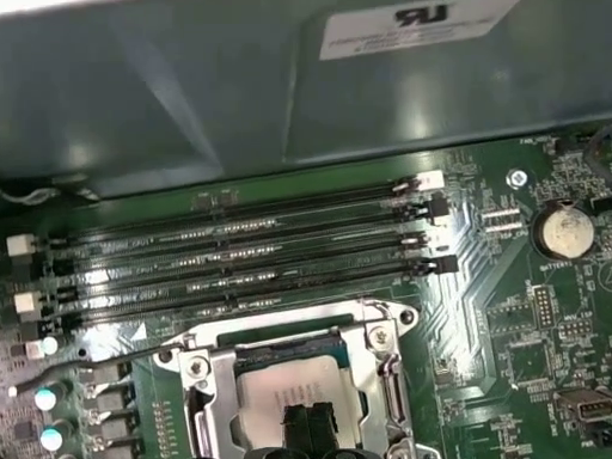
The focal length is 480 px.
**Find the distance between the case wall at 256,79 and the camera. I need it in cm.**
Roughly 9.1 cm from the viewpoint.

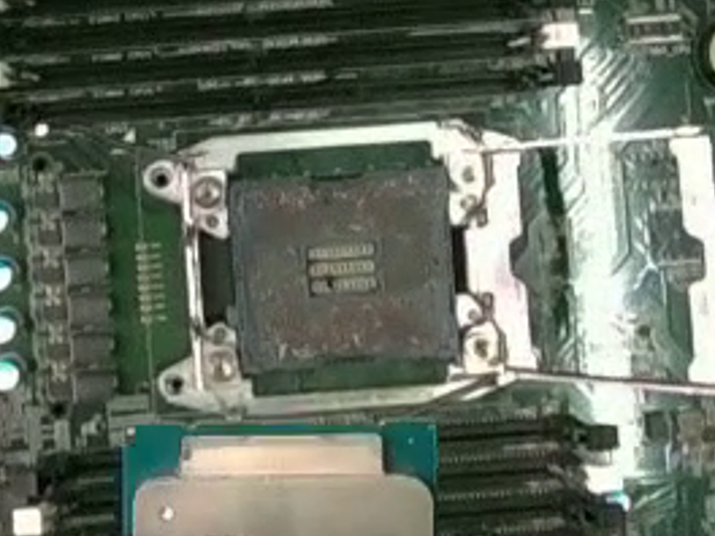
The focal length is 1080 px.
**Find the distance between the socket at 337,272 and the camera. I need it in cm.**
Roughly 29.2 cm from the viewpoint.

